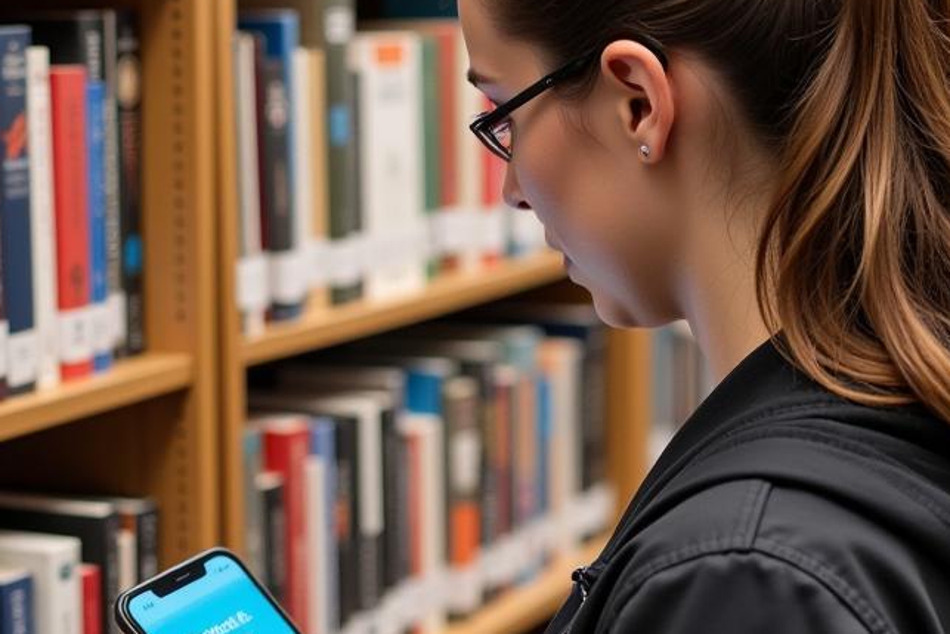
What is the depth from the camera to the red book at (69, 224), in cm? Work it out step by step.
Edges: (67, 65), (75, 380)
Actual size across the view: about 25.7 cm
Size in the image = sqrt((75 - 67)^2 + (380 - 65)^2) = 315 px
Focal length: about 2020 px
Depth = focal length * actual size / size in the image = 2020 * 25.7 / 315 = 164.8 cm
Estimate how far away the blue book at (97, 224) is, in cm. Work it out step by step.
Edges: (95, 78), (101, 370)
Actual size across the view: about 24.4 cm
Size in the image = sqrt((101 - 95)^2 + (370 - 78)^2) = 292 px
Depth = focal length * actual size / size in the image = 2020 * 24.4 / 292 = 168.8 cm
